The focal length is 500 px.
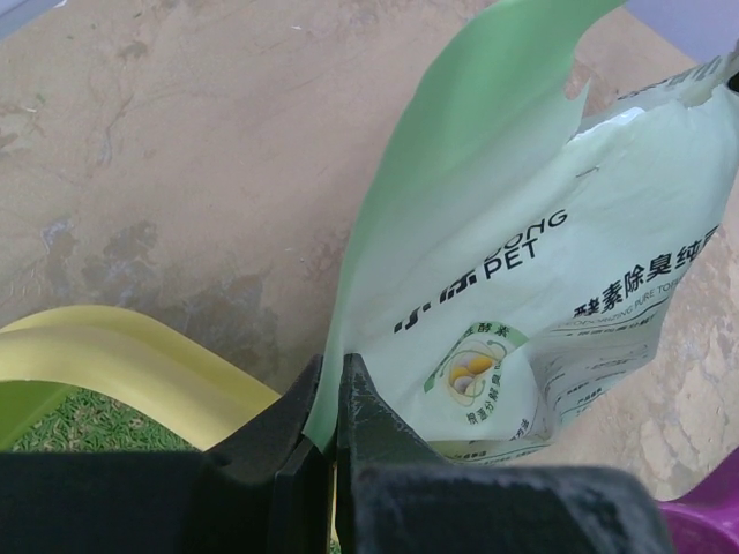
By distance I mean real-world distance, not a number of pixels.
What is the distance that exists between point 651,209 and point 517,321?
2.28 inches

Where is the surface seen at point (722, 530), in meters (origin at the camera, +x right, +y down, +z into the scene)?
(0.098, 0.070, 0.136)

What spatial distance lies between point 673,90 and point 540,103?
6.6cm

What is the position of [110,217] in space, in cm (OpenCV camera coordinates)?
(-18.1, -4.2, 34.4)

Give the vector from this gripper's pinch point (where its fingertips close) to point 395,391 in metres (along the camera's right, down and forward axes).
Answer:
(0.018, 0.012, 0.018)

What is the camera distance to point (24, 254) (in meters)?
0.324

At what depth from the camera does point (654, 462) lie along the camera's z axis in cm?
37.7

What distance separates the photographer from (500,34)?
0.102m

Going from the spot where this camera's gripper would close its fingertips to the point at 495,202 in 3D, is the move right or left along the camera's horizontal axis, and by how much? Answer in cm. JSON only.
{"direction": "right", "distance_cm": 4.5}

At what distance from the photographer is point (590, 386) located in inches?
8.54

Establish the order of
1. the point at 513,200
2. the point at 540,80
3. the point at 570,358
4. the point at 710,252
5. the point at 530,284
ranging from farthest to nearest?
1. the point at 710,252
2. the point at 570,358
3. the point at 530,284
4. the point at 513,200
5. the point at 540,80

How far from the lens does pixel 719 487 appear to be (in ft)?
0.488

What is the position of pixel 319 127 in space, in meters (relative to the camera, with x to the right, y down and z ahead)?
(-0.041, -0.122, 0.405)

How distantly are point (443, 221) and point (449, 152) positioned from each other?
0.072 ft

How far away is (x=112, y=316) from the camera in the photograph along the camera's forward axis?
23.7cm

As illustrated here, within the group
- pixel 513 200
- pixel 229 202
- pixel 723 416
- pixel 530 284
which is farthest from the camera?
pixel 723 416

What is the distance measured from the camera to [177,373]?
0.198 metres

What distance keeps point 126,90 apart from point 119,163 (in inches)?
2.50

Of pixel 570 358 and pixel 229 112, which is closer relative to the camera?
pixel 570 358

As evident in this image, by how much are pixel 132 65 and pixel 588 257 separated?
37.4 centimetres

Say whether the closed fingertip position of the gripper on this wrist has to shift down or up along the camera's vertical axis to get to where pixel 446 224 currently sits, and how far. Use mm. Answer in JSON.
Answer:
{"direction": "up", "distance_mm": 41}

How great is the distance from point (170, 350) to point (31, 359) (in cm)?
7.2

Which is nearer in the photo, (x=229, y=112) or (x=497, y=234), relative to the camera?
(x=497, y=234)

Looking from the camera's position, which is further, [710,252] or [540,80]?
[710,252]

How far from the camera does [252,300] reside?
348mm

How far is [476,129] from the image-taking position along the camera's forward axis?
0.386ft

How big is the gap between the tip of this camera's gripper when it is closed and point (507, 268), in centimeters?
6.2
